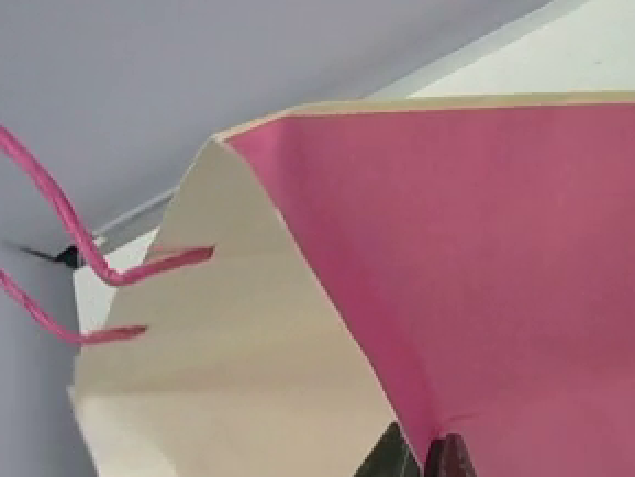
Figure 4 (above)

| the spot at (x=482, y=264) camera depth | 6.0 inches. |
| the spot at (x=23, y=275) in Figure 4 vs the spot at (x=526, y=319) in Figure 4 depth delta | 24.6 inches. |
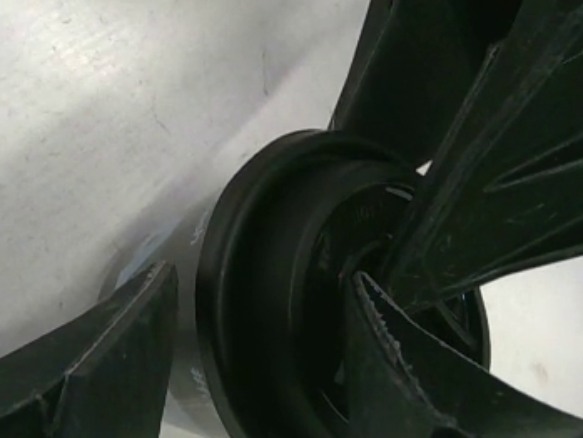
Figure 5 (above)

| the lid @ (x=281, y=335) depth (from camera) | 5.3 inches. |
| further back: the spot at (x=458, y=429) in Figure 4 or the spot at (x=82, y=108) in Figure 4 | The spot at (x=82, y=108) in Figure 4. |
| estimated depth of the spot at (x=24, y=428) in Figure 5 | 2.6 inches. |
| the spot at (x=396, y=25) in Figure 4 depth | 24.3 inches. |
